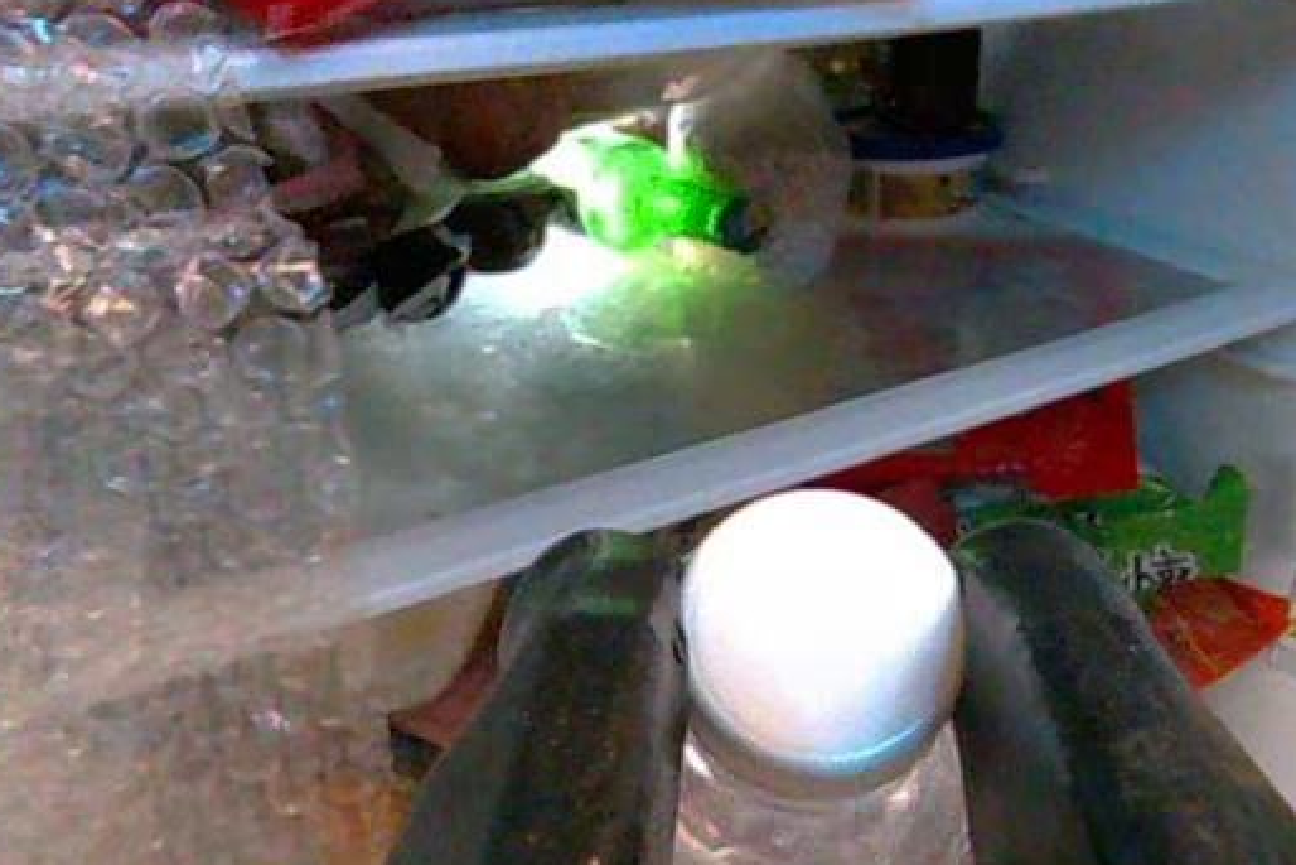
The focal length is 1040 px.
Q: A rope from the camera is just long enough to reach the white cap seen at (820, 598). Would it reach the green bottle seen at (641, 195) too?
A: no
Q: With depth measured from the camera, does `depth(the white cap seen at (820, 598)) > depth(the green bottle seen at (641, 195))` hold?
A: no
